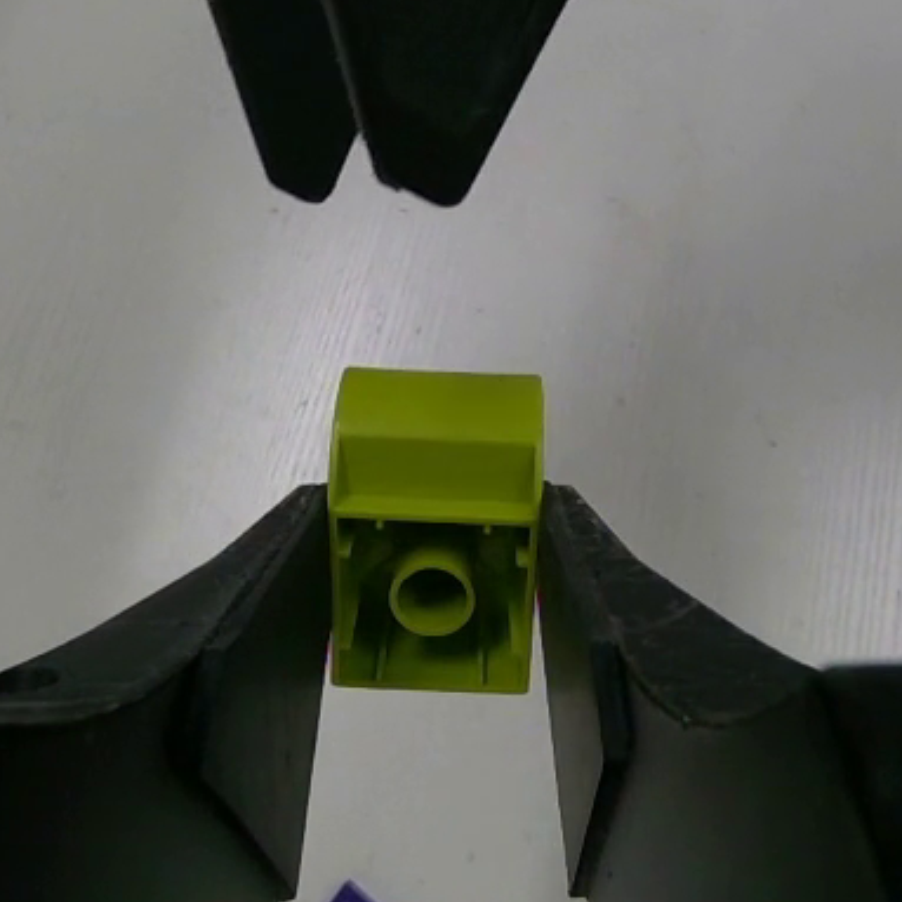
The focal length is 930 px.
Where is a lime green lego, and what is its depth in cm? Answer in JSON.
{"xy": [439, 455], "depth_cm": 13.2}
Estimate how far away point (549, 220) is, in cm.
41.3
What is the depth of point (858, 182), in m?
0.417
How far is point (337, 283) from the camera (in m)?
0.404
